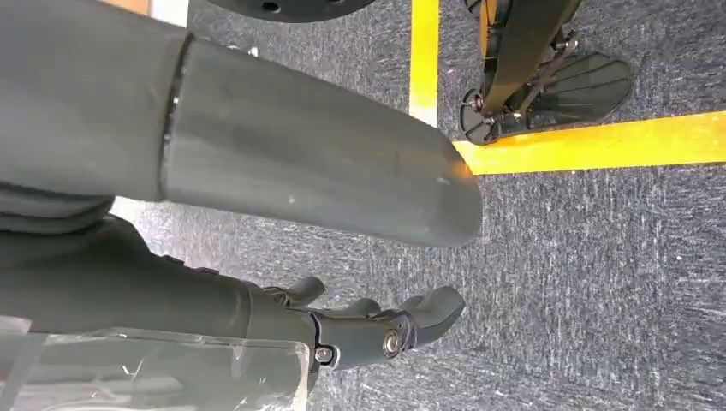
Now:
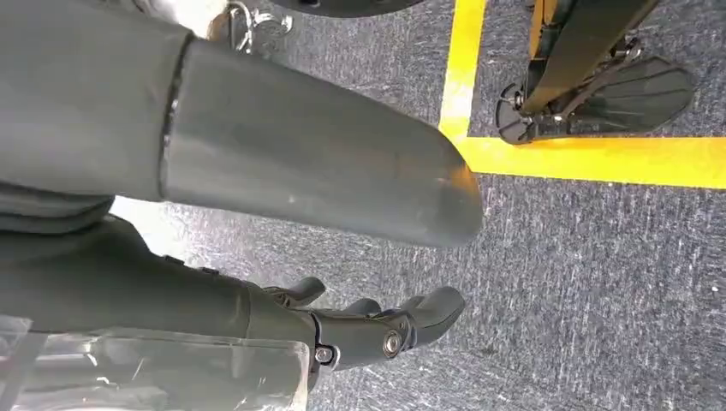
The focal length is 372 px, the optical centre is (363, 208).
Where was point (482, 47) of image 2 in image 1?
[440, 58]
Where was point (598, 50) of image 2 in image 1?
[541, 45]
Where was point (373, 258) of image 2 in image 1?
[358, 271]
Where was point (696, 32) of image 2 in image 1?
[627, 28]
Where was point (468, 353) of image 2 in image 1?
[462, 353]
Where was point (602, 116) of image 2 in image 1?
[556, 109]
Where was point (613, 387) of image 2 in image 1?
[602, 366]
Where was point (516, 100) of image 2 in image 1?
[477, 103]
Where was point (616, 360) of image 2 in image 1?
[602, 339]
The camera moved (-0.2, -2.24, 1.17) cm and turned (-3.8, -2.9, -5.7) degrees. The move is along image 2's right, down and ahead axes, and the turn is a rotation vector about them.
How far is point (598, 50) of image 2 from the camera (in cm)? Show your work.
Match in image 1: (541, 45)
Lens distortion: small
Corrected for the turn = (541, 45) rotated by (3.8, 2.9, 5.7) degrees = (588, 30)
Shift in y = 30 - 50 = -20 px
Pixels from centre = 30 - 208 = -178 px
Depth = (focal length × move down - pixels from centre × move ahead) / shift = (372 × (-2.24) - (-178) × 1.17) / (-20) = (-833.28 - (-208.26)) / (-20) = -625.02 / (-20) = 31.3 cm
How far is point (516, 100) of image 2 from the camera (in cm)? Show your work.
Match in image 1: (477, 103)
Lens distortion: small
Corrected for the turn = (477, 103) rotated by (3.8, 2.9, 5.7) degrees = (512, 87)
Shift in y = 87 - 100 = -13 px
Pixels from centre = 87 - 208 = -121 px
Depth = (focal length × move down - pixels from centre × move ahead) / shift = (372 × (-2.24) - (-121) × 1.17) / (-13) = (-833.28 - (-141.57)) / (-13) = -691.71 / (-13) = 53.2 cm
